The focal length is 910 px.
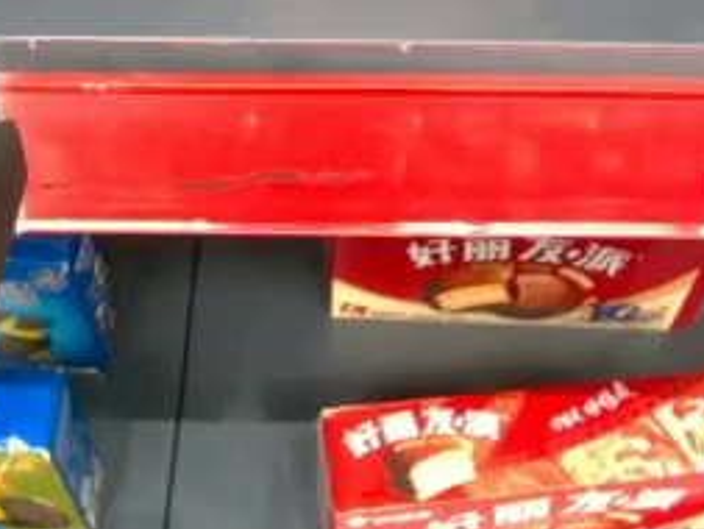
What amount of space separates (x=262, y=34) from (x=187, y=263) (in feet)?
1.38

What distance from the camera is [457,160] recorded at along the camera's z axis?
0.721ft

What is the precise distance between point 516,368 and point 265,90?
1.336 feet

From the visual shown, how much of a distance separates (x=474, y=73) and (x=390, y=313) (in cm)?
39.3

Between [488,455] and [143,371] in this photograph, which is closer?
[488,455]

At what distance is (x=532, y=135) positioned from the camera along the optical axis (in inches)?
8.51

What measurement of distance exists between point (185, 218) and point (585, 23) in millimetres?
109

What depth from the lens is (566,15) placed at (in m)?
0.22

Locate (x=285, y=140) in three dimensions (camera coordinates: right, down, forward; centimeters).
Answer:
(-1.6, -3.0, 21.5)

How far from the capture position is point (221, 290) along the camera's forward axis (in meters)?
0.61

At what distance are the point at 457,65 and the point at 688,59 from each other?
0.06m

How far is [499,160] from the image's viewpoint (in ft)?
0.72

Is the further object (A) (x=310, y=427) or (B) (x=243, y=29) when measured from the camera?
(A) (x=310, y=427)

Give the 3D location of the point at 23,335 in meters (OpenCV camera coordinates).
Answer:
(-0.191, 0.041, 0.523)

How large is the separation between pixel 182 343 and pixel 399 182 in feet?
1.28

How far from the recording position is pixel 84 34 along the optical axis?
0.21m

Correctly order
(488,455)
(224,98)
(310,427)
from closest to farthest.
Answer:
(224,98) < (488,455) < (310,427)

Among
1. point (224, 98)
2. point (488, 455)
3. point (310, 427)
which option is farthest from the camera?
point (310, 427)

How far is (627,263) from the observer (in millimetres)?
552

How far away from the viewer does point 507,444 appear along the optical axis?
459mm

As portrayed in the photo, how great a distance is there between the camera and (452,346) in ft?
1.94

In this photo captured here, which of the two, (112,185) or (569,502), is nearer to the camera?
(112,185)

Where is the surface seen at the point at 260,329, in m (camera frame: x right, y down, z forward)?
(-0.060, 0.042, 0.595)
